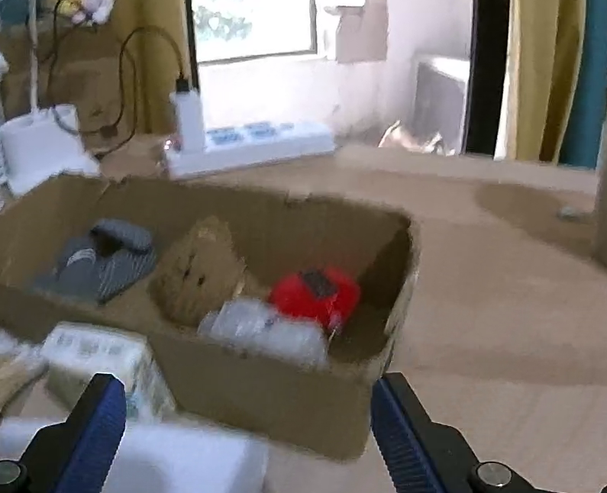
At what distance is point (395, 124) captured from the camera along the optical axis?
101.82 inches

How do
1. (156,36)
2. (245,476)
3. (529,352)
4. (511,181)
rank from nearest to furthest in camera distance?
1. (245,476)
2. (529,352)
3. (511,181)
4. (156,36)

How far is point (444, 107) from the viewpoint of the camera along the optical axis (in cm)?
234.7

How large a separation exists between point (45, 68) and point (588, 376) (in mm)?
577

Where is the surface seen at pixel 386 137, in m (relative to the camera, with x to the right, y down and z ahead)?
(0.439, -0.562, 2.386)

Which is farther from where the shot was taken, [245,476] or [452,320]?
[452,320]

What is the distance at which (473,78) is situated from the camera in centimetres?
118.1

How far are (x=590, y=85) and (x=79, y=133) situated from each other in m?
1.04

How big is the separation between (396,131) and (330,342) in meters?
2.27

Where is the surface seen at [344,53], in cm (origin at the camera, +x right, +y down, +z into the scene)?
(24.0, -103.4, 238.9)

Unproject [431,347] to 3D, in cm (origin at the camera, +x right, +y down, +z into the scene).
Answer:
(7.5, 5.8, 26.3)

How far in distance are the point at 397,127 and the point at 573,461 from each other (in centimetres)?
239.6

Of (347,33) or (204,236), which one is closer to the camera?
(204,236)

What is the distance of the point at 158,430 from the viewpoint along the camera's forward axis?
0.17 metres

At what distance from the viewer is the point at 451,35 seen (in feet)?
7.81

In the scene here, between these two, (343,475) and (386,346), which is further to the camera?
(343,475)

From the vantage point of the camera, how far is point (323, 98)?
2.47 meters

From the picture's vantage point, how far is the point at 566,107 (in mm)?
905

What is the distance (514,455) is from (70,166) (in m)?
0.49

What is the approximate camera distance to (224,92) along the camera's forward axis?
7.475 feet

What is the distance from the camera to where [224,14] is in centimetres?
215.2

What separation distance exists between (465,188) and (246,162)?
226mm

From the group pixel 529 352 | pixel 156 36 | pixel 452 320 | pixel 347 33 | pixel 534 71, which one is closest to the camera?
pixel 529 352
